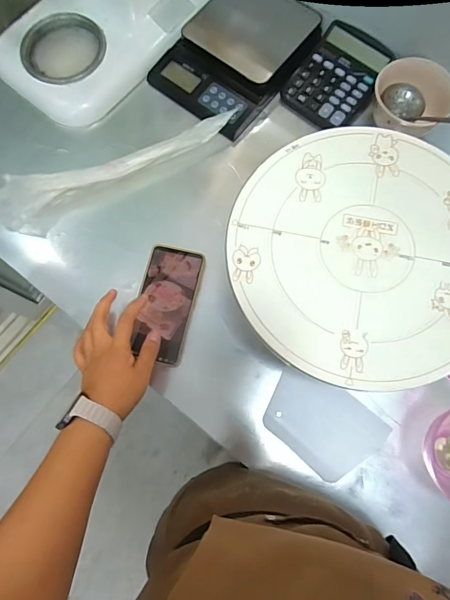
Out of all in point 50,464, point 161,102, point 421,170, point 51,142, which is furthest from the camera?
point 161,102

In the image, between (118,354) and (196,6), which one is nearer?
(118,354)

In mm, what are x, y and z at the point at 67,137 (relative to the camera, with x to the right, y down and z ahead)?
(-299, -307, 758)

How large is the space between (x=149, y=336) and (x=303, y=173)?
0.869ft

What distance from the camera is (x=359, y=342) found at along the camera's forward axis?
396 millimetres

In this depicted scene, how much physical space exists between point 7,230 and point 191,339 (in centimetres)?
30.8

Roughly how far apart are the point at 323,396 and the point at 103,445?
0.277 m

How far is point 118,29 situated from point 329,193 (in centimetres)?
47.8

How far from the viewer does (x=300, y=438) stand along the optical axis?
0.512 meters

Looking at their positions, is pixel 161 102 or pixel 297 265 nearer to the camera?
pixel 297 265

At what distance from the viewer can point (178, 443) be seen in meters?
1.275

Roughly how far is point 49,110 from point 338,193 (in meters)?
0.494

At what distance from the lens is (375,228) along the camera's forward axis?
42.8 centimetres

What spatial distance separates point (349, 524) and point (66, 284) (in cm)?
47.3

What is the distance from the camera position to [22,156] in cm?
73.0

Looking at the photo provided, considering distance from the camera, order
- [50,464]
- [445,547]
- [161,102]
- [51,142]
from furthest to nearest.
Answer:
[161,102]
[51,142]
[445,547]
[50,464]

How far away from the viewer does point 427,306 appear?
405 millimetres

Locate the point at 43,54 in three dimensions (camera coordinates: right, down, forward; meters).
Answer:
(-0.297, -0.401, 0.655)

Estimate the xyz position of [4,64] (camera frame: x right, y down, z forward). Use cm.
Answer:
(-36.0, -38.4, 65.4)

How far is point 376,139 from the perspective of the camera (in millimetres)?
457

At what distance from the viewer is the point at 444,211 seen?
43.3 cm

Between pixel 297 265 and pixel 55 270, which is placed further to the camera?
pixel 55 270

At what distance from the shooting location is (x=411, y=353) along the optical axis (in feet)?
1.283
